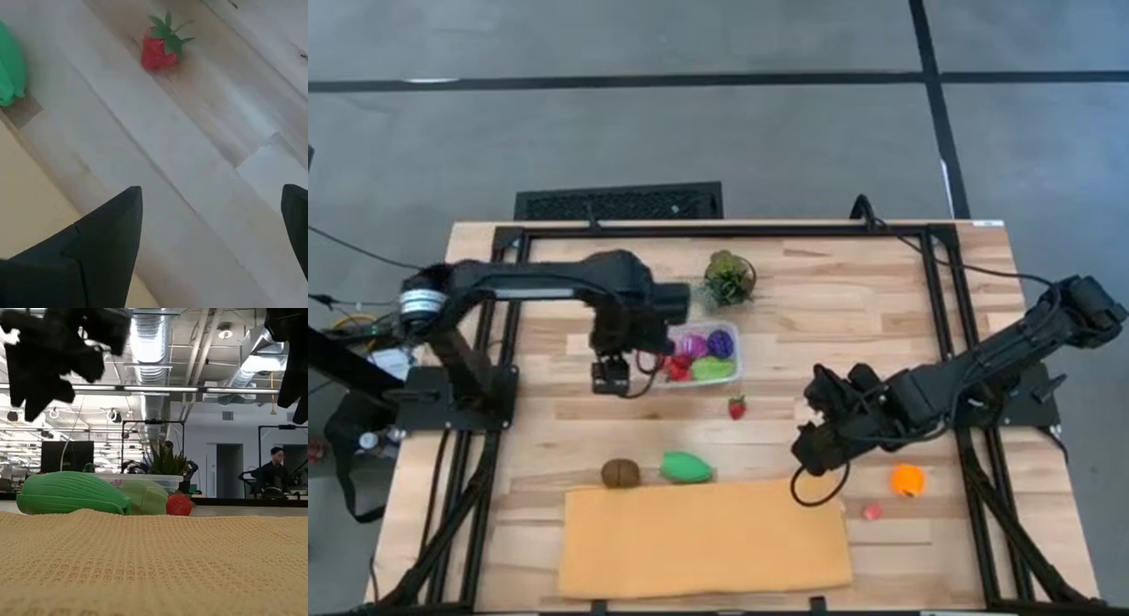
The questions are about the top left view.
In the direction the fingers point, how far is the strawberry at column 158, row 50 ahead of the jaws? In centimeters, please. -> Still 14.0 cm.
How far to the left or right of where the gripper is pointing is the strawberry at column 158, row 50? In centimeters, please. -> For the strawberry at column 158, row 50: 3.1 cm left.
